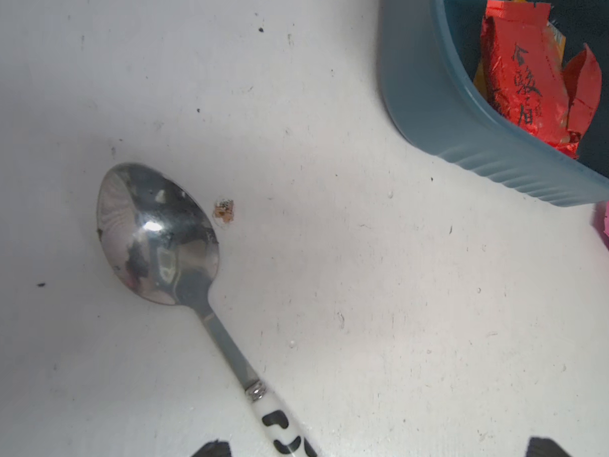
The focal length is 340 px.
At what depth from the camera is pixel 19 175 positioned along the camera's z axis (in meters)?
0.135

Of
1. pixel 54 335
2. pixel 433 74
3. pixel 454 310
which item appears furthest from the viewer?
pixel 454 310

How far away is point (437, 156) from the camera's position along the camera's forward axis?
0.713 feet

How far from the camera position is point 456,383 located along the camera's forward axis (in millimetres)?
207

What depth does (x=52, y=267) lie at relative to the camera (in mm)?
134

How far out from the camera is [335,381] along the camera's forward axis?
0.172 meters

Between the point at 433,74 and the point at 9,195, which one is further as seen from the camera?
the point at 433,74

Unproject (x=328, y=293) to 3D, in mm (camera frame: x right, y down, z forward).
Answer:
(14, 33, 178)

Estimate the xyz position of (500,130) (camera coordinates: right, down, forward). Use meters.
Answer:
(0.102, -0.047, 0.164)

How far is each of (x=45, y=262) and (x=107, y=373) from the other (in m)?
0.044

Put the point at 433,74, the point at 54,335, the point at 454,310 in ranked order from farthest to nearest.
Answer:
the point at 454,310
the point at 433,74
the point at 54,335

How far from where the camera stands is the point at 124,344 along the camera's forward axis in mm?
139

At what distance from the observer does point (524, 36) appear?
218 mm

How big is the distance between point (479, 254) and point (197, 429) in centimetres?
20.5

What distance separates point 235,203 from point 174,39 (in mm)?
73

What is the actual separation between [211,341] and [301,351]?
0.143 ft

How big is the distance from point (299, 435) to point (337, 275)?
0.074 metres

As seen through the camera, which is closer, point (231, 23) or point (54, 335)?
point (54, 335)

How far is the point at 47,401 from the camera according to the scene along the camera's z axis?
128 mm

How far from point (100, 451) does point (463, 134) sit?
0.212 meters

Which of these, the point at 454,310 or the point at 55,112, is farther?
the point at 454,310

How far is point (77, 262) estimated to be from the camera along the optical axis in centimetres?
13.7

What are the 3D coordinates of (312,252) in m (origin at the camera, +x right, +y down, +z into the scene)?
(0.005, 0.012, 0.178)
